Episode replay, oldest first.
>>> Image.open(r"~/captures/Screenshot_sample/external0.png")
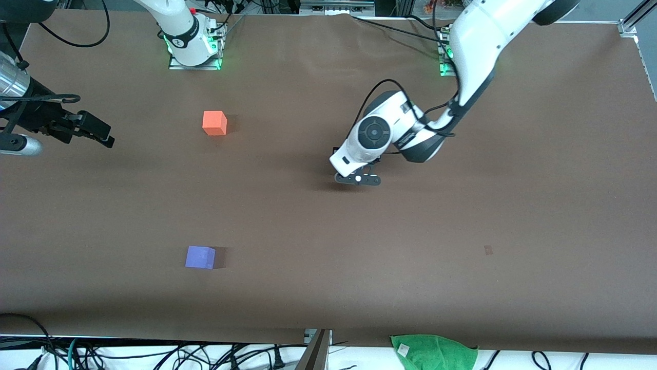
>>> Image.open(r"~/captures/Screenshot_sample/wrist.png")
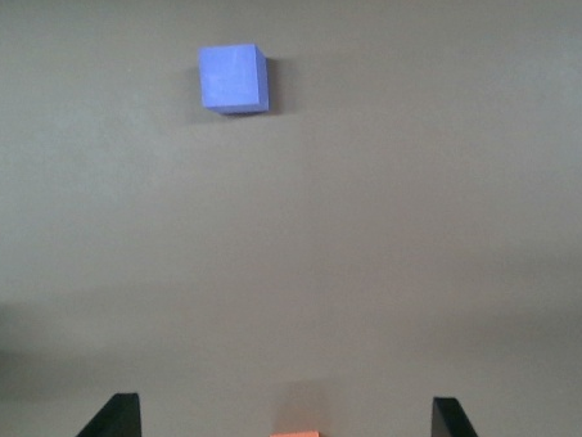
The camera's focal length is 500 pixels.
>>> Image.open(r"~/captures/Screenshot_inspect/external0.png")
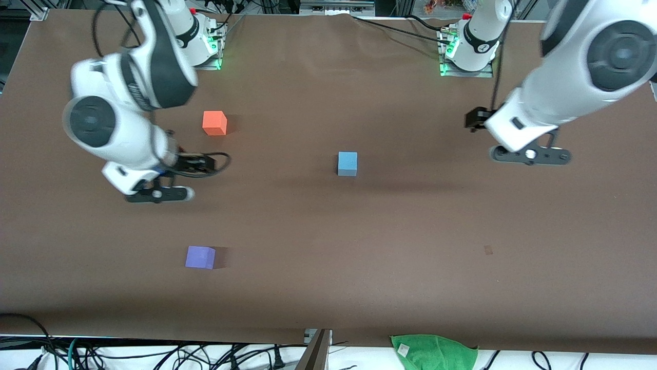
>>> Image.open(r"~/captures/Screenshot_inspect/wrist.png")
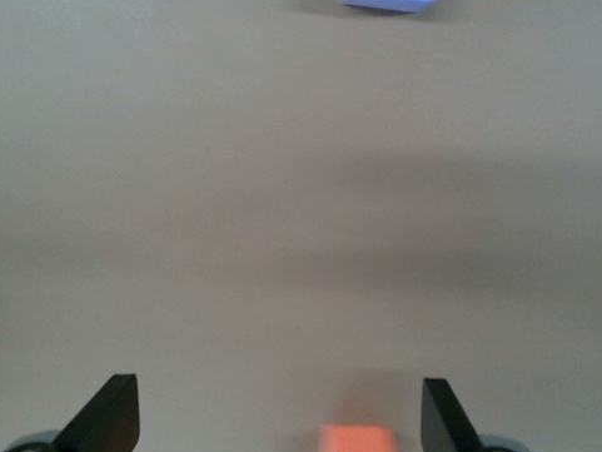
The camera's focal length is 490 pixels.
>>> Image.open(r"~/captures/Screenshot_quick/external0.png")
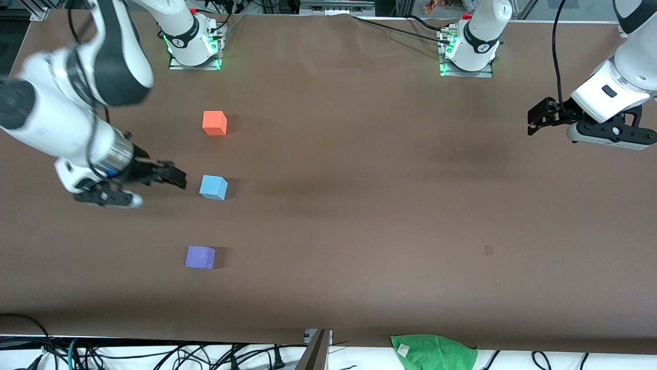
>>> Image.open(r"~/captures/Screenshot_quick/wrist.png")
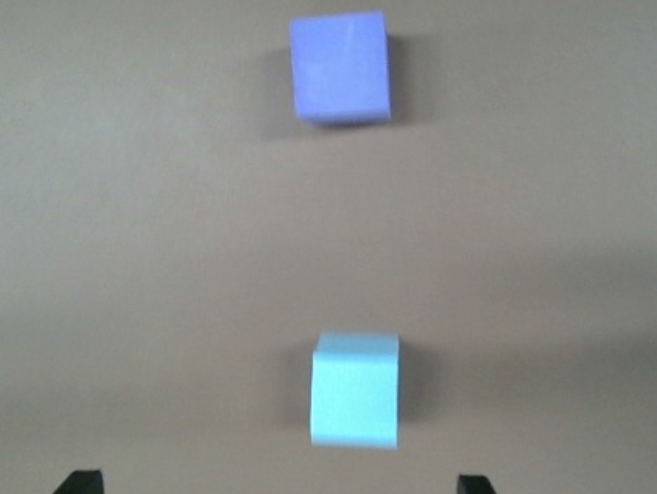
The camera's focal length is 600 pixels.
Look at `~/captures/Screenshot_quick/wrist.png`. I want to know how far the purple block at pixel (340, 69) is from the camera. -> 387 millimeters
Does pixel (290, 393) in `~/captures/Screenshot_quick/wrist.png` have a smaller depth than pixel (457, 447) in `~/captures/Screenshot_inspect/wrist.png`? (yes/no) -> no
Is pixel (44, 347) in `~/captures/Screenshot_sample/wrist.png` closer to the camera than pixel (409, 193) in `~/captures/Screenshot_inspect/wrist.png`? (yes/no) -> no
